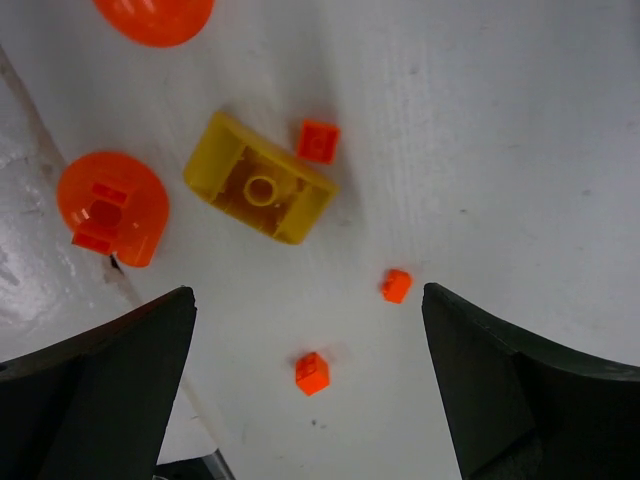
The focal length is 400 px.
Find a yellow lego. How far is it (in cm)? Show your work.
Position in the image: (236, 170)
Edges: (197, 146), (316, 219)
Apparent size = √((316 - 197)² + (219 - 146)²) = 140 px
Real size ≈ 5.9 cm
Depth = focal length · real size / apparent size = 400 · 5.9 / 140 = 16.9 cm
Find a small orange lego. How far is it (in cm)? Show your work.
Position in the image: (312, 369)
Edges: (303, 357), (319, 389)
Apparent size = √((319 - 303)² + (389 - 357)²) = 36 px
Real size ≈ 2.0 cm
Depth = focal length · real size / apparent size = 400 · 2.0 / 36 = 22.2 cm
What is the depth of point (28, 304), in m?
0.204
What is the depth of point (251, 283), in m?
0.207
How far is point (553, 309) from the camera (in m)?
0.230
